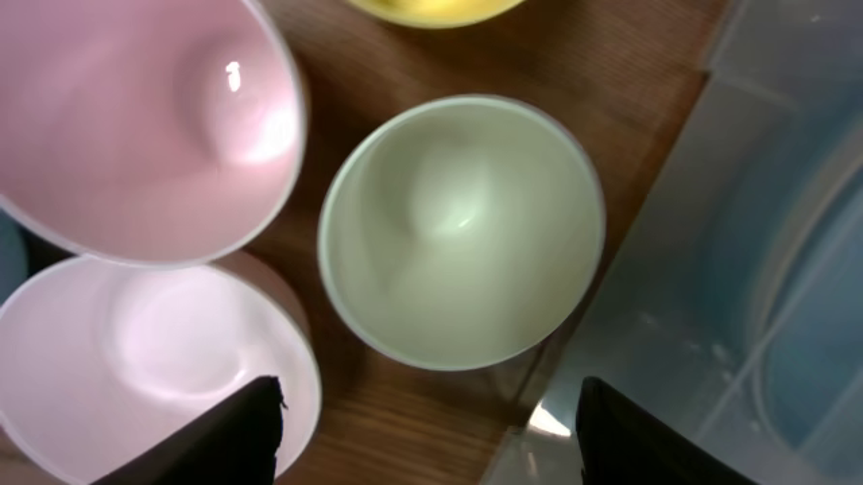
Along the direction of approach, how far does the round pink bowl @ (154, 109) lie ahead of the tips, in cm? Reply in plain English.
The axial distance from the jaws to the round pink bowl @ (154, 109) is 9.7 cm.
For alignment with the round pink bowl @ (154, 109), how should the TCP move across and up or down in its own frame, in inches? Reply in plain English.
To line the gripper up with the round pink bowl @ (154, 109) in its own frame, it should move 4.1 in to the left and 1.8 in up.
